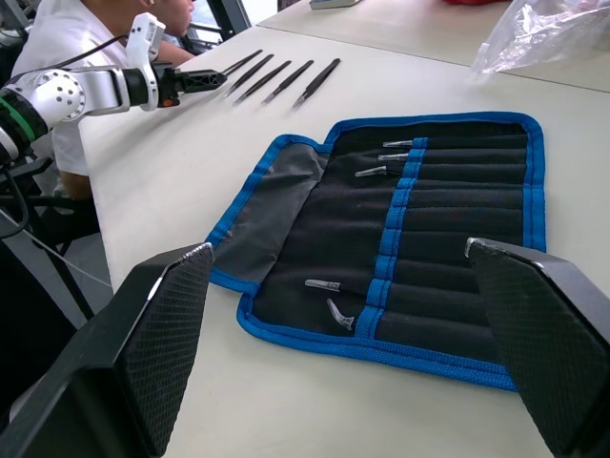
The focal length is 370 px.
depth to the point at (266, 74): 52.2 centimetres
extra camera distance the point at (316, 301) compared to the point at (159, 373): 15.9 centimetres
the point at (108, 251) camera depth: 34.6 centimetres
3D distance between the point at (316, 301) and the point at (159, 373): 16.3 centimetres
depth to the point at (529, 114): 27.4 centimetres
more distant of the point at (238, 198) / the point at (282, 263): the point at (238, 198)
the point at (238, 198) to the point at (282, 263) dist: 7.8 centimetres
